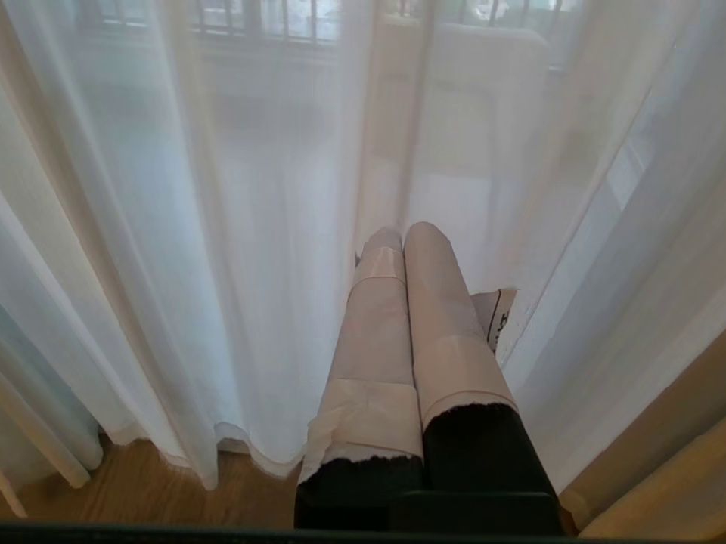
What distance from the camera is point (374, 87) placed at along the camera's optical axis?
0.502m

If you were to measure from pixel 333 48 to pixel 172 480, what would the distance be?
0.978 m

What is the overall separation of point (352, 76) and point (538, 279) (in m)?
0.376

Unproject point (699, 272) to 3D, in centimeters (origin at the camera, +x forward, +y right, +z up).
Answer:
(56.1, 39.4, -0.1)

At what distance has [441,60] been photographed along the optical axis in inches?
19.15

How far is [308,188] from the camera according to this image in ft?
1.935

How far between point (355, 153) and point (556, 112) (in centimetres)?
22.3

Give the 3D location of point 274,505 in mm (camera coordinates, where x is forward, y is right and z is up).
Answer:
(1055, -193, -509)

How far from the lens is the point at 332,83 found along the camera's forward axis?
503mm

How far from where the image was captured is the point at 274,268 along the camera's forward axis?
0.684m

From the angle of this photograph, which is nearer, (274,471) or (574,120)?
(574,120)

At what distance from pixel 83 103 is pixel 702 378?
82.7 cm

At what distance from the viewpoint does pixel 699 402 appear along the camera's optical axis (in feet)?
2.158

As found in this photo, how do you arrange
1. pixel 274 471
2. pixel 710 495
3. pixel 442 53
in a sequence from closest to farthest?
1. pixel 442 53
2. pixel 710 495
3. pixel 274 471

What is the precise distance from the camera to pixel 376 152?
553mm

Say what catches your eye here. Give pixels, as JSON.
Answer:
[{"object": "curtain", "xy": [179, 226]}]

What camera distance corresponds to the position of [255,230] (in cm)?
63.7

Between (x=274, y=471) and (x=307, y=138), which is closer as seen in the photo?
(x=307, y=138)
